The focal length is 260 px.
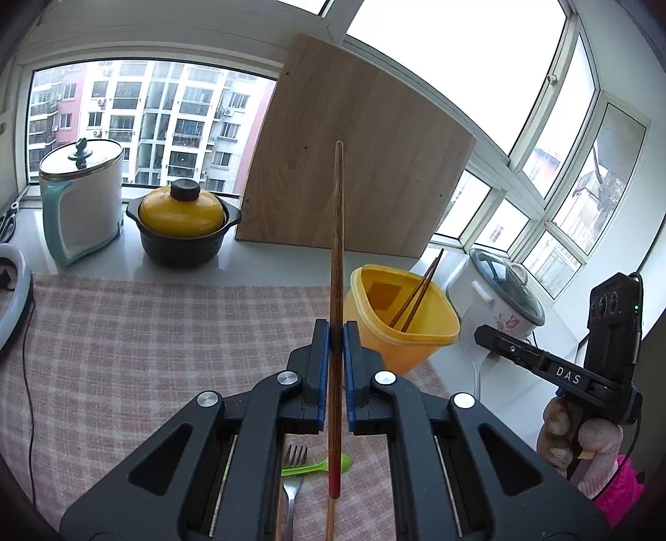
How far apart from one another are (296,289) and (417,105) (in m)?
0.468

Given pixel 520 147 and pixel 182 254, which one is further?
pixel 520 147

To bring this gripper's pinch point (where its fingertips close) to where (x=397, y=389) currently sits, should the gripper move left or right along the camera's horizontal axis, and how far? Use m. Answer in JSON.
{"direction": "right", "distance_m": 0.020}

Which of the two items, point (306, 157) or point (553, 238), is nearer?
point (306, 157)

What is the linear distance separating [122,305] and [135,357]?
0.283 ft

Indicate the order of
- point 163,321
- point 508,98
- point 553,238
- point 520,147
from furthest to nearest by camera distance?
point 553,238
point 520,147
point 508,98
point 163,321

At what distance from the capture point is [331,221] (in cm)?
55.9

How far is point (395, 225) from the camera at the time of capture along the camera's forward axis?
2.135ft

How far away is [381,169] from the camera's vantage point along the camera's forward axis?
53.4cm

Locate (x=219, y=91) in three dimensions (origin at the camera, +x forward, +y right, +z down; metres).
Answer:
(0.394, -0.232, -0.346)

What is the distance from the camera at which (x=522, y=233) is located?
4.445ft

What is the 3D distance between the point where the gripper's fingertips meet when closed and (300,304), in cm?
30.0

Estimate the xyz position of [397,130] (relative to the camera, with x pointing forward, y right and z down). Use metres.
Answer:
(0.490, 0.137, -0.286)

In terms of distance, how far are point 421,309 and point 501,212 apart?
43.66 inches

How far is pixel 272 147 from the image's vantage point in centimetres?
41.2

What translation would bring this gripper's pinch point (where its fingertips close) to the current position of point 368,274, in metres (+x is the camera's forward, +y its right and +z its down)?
(0.198, 0.044, -0.020)

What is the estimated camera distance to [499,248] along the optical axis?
137.5cm

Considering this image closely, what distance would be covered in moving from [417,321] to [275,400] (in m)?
0.330

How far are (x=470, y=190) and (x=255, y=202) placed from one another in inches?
33.38

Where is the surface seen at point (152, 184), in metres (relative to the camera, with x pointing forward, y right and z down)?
(0.458, -0.413, -0.179)

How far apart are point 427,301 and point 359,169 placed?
30.9 cm

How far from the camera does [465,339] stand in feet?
0.664

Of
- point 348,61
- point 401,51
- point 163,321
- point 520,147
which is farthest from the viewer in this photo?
point 520,147

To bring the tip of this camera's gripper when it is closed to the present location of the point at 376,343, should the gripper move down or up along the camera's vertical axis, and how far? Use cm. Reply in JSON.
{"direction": "down", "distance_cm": 5.0}

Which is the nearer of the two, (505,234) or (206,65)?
(206,65)

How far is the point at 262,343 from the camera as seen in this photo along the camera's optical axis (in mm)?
332

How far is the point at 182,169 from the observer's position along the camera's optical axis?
0.474 metres
